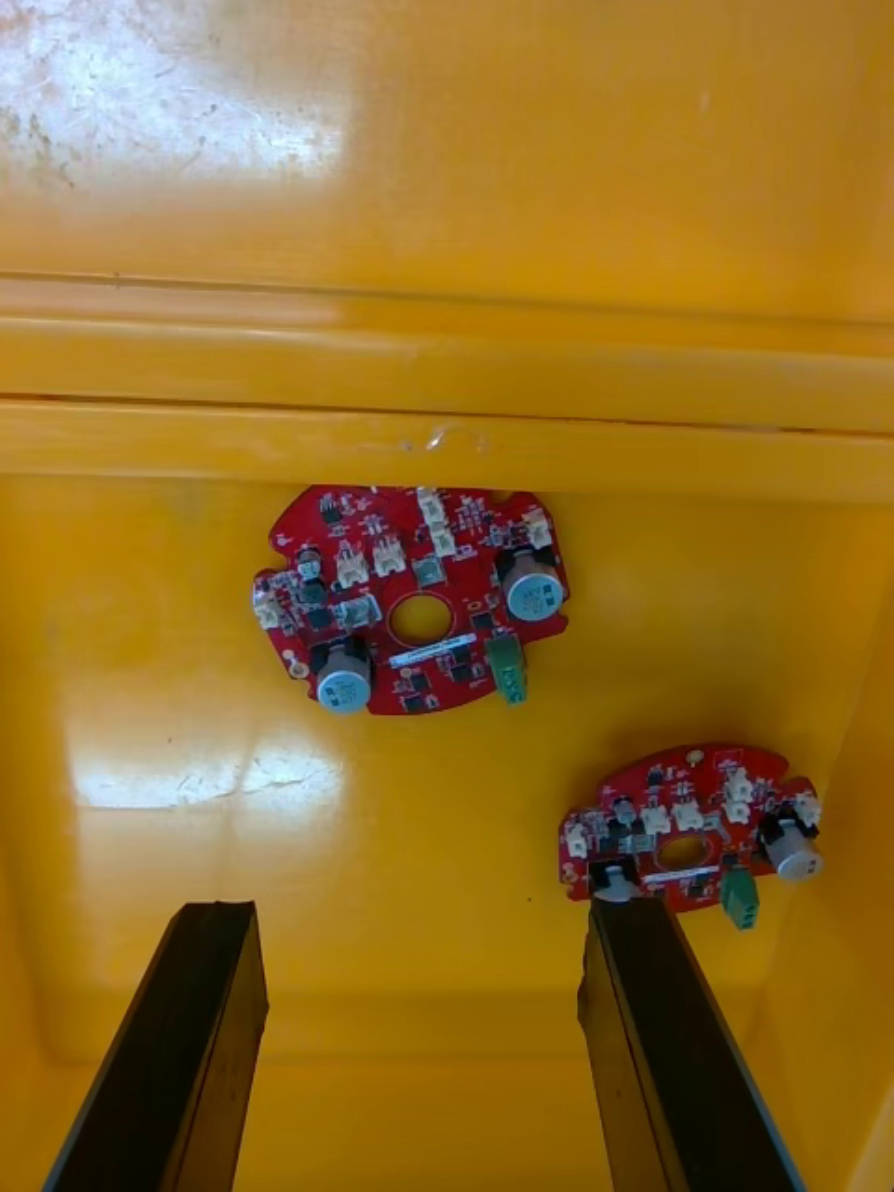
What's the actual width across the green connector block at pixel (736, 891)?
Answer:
~0.014 m
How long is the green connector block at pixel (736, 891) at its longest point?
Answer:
~0.022 m
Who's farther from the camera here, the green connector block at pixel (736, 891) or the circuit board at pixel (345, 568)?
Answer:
the green connector block
